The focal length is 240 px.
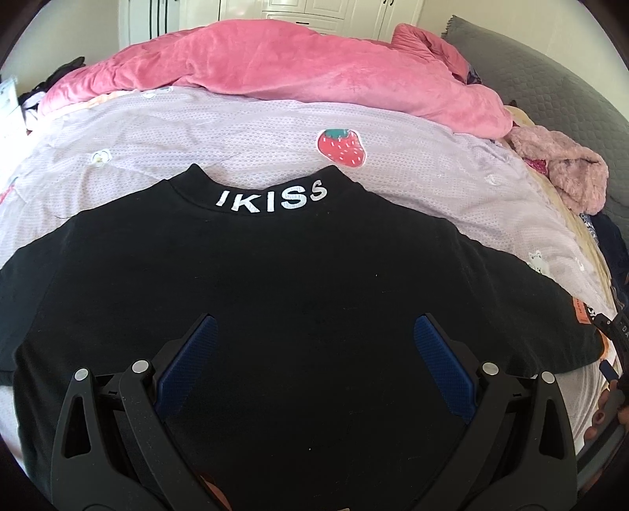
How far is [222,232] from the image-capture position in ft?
0.56

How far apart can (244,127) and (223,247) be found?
0.18 m

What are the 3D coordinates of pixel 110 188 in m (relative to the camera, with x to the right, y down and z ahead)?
(-0.215, -0.065, 0.181)

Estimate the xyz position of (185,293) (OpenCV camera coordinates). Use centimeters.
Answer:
(-8.2, 2.7, 13.6)

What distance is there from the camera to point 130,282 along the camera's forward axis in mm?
130

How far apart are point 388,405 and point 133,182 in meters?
0.29

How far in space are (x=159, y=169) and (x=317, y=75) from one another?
0.26 metres

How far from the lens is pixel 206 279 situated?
0.14 meters

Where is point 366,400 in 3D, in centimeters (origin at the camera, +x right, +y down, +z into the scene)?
(3.0, 8.6, 11.7)

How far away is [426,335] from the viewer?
0.10 metres

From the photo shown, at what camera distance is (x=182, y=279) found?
0.14 m

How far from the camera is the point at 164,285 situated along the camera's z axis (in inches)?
5.34

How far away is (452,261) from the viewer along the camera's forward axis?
7.29 inches

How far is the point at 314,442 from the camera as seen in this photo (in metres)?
0.10

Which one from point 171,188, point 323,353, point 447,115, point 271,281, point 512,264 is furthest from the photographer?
point 447,115

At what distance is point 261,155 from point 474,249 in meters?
0.24

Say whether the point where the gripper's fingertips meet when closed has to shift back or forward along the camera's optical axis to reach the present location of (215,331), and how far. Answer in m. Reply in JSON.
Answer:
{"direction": "back", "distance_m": 0.023}

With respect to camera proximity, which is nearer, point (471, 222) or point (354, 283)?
point (354, 283)

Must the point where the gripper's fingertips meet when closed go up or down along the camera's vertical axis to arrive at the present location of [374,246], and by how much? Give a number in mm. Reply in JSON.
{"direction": "up", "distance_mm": 38}

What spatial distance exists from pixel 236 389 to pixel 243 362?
1.6 cm

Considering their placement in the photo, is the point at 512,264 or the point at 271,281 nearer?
the point at 271,281

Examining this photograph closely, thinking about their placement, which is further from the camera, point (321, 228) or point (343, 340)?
point (321, 228)

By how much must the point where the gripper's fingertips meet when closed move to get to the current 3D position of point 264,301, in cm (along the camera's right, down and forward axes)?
(-3.1, -0.4, 1.5)

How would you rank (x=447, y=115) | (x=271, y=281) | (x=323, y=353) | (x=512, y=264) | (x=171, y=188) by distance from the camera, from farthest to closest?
(x=447, y=115)
(x=512, y=264)
(x=171, y=188)
(x=271, y=281)
(x=323, y=353)

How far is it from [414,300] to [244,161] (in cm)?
20.3

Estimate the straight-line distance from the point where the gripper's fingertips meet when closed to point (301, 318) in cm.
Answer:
1.6

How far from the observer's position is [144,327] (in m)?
0.12
